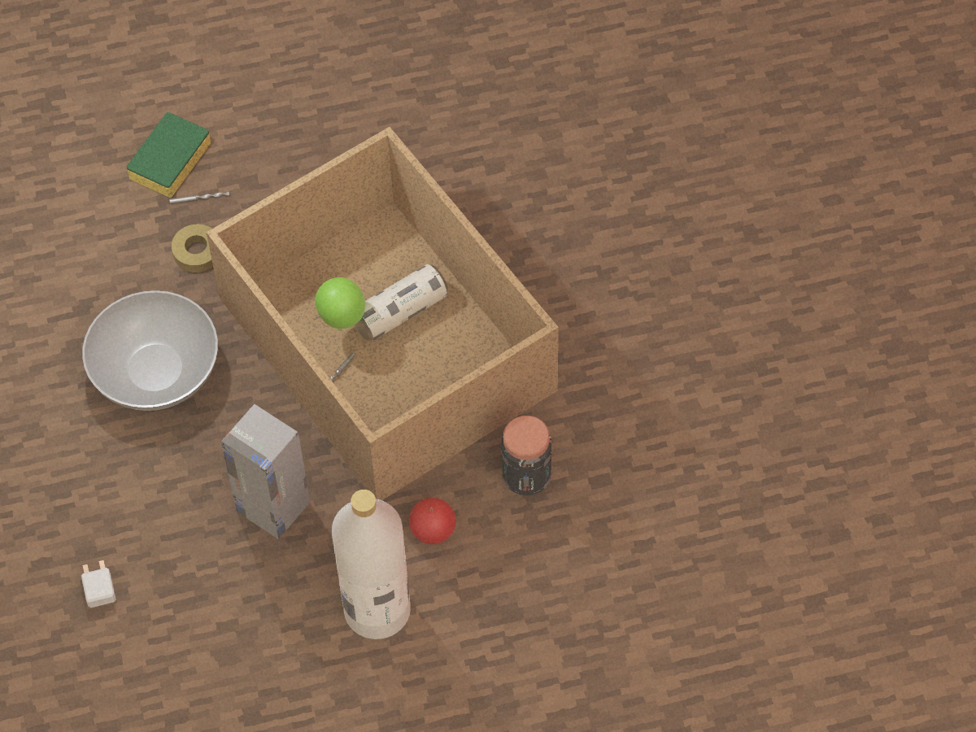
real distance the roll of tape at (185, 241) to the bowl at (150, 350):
0.17 meters
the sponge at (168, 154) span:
0.12 meters
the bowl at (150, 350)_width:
0.18 meters
